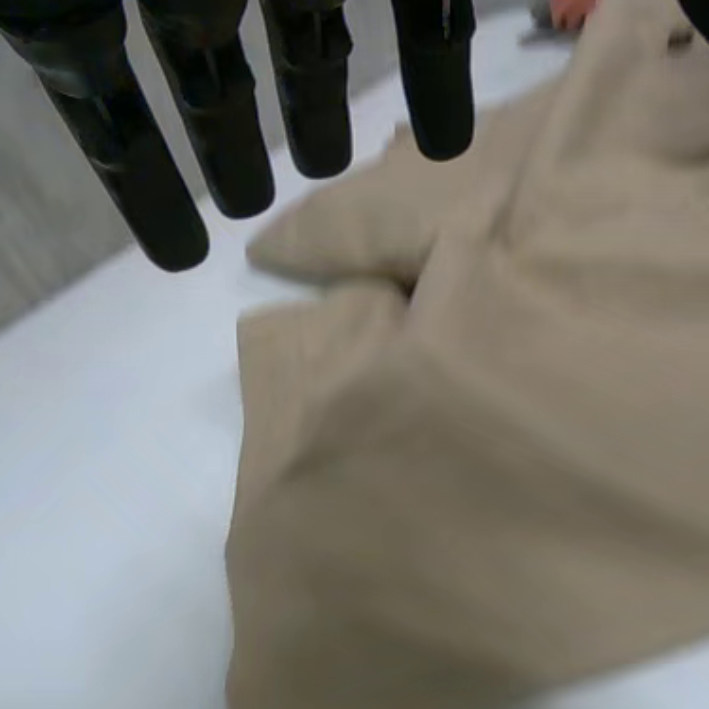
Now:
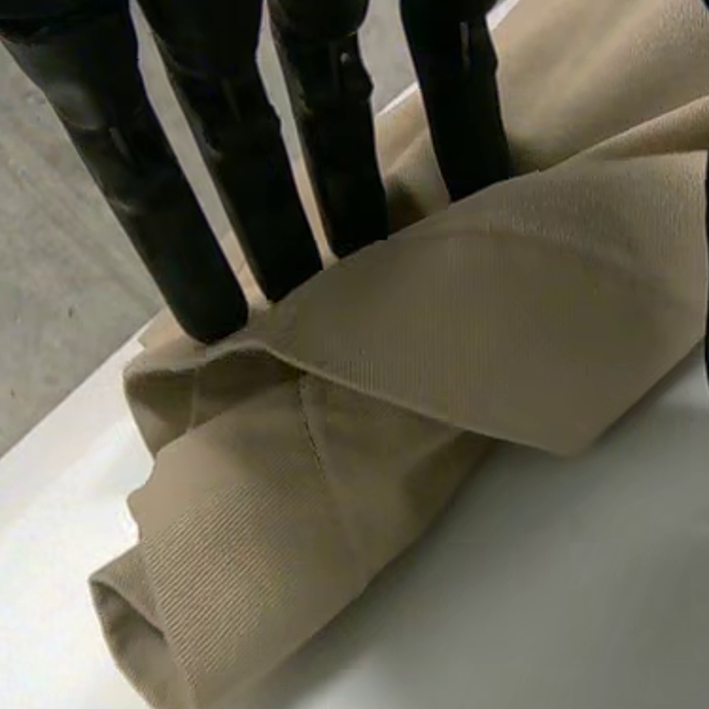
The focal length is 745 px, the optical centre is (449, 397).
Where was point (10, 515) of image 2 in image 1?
out of view
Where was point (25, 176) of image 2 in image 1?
out of view
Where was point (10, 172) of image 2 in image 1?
out of view
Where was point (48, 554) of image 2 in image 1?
out of view
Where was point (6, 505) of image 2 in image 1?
out of view
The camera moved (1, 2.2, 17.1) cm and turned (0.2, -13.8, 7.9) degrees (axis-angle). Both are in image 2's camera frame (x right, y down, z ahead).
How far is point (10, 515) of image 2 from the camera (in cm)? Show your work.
Match in image 1: out of view, so can't triangulate
Estimated depth ≈ 35.8 cm
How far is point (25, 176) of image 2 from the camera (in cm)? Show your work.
Match in image 1: out of view, so can't triangulate
Estimated depth ≈ 46.7 cm
